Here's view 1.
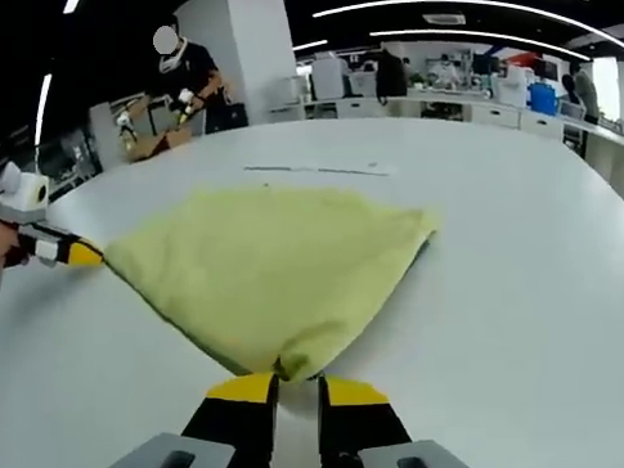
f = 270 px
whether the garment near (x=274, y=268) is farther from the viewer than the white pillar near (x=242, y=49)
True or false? false
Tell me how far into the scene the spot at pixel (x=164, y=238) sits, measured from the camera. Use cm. 27.9
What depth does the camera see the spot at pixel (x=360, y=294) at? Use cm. 15.4
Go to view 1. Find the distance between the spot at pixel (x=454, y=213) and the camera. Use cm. 25.6
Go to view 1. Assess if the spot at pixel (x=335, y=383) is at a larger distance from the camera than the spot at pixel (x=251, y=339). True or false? false
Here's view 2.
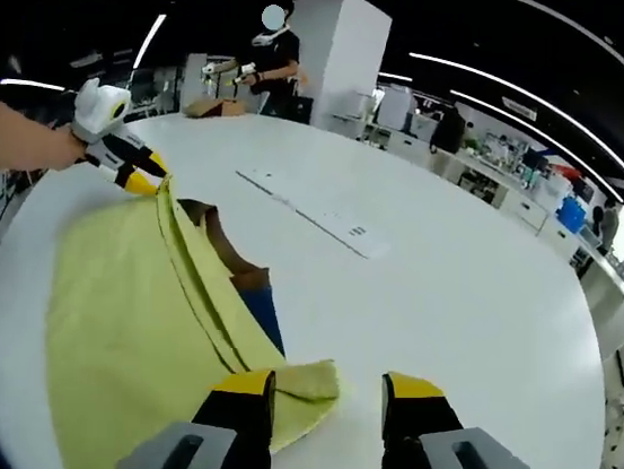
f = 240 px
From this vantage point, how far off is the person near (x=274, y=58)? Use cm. 121.5
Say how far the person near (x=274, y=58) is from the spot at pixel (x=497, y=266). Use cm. 158.3
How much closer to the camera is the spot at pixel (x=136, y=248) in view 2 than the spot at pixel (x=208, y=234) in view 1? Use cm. 7.3
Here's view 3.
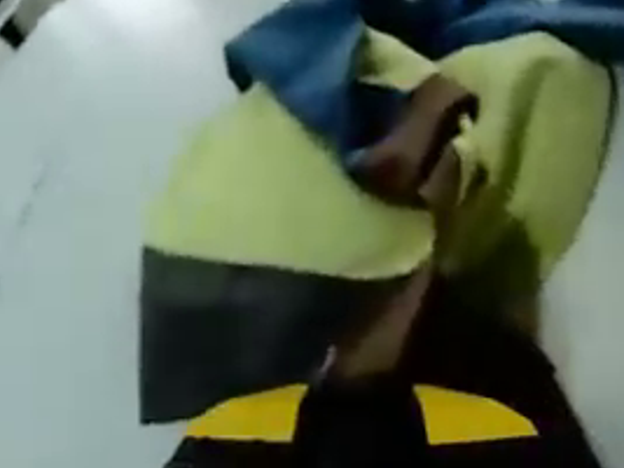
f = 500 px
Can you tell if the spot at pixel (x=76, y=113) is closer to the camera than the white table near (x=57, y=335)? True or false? false
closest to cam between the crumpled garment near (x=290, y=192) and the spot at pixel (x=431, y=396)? spot at pixel (x=431, y=396)
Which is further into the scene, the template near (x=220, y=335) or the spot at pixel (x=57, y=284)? spot at pixel (x=57, y=284)
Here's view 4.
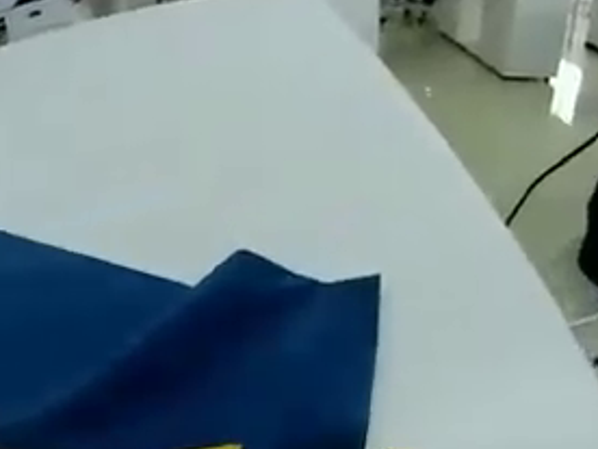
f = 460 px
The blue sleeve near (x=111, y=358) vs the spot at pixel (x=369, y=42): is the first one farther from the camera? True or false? false
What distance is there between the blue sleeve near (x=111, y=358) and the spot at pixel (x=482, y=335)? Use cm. 15.7
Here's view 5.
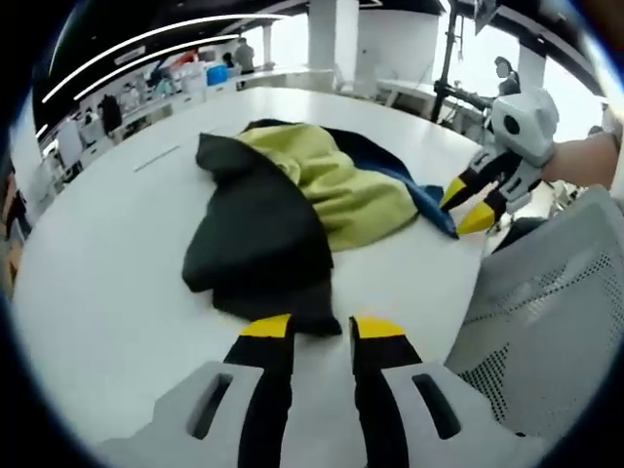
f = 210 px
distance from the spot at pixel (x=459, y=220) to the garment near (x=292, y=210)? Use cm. 19.9
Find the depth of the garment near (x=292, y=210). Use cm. 15.5
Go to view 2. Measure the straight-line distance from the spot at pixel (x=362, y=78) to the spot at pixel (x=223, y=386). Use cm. 334.6
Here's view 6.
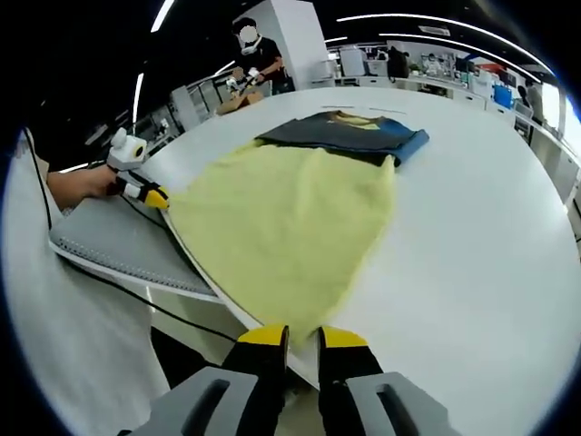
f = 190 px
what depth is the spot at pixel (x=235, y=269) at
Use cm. 16.5
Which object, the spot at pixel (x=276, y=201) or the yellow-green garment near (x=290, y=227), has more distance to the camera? spot at pixel (x=276, y=201)
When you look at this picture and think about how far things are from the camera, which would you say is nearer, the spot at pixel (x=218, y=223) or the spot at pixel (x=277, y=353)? spot at pixel (x=277, y=353)
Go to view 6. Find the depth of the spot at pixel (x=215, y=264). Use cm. 17.5
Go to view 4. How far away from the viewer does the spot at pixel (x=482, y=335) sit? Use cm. 17.9
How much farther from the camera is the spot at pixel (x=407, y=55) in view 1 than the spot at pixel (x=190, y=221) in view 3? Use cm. 472.4
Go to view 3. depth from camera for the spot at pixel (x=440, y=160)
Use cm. 14.9
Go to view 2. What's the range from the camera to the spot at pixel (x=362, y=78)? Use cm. 258.8
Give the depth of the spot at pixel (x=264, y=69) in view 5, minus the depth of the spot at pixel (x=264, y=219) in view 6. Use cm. 322.0
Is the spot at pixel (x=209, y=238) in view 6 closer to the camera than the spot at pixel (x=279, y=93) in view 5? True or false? true
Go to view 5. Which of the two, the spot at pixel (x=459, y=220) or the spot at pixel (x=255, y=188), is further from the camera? spot at pixel (x=459, y=220)
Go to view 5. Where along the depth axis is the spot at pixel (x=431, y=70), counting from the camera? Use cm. 285.4
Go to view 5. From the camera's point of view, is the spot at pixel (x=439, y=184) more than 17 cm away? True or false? true
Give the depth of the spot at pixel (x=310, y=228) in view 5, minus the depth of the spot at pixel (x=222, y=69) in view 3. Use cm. -19.6
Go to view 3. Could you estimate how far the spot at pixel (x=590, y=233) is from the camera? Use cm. 15.6
